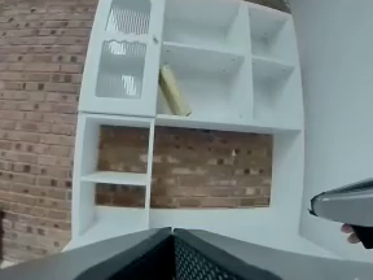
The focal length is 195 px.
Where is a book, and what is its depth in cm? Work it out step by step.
Position in the image: (171, 92)
Edges: (160, 67), (182, 116)
Apparent span = √((182 - 160)² + (116 - 67)²) = 54 px
Real span ≈ 22.3 cm
Depth = focal length × real span / apparent span = 195 × 22.3 / 54 = 80.5 cm
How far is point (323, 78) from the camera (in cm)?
106.1
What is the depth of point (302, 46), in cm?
122.9
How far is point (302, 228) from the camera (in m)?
1.123
